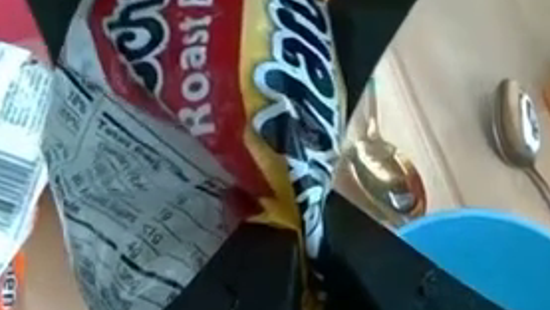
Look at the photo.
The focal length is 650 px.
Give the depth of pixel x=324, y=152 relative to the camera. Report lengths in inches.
3.8
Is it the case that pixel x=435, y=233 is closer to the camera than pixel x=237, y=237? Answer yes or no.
No
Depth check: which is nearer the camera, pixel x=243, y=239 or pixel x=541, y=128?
pixel x=243, y=239
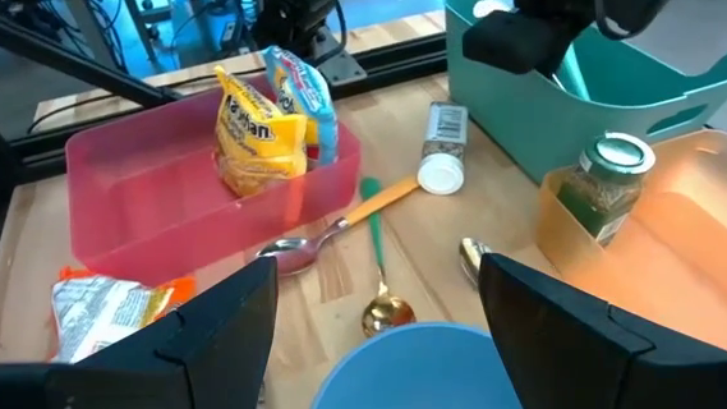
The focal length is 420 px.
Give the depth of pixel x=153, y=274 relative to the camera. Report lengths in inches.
13.6
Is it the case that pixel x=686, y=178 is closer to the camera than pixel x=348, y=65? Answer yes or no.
Yes
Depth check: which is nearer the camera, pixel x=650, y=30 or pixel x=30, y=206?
pixel x=30, y=206
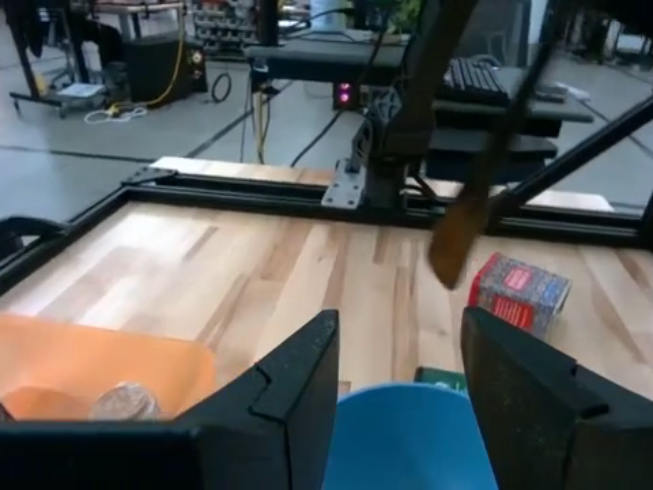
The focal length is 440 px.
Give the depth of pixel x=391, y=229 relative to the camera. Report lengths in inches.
23.2
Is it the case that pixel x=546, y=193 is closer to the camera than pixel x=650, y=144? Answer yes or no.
Yes
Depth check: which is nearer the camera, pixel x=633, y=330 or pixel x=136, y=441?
pixel x=136, y=441
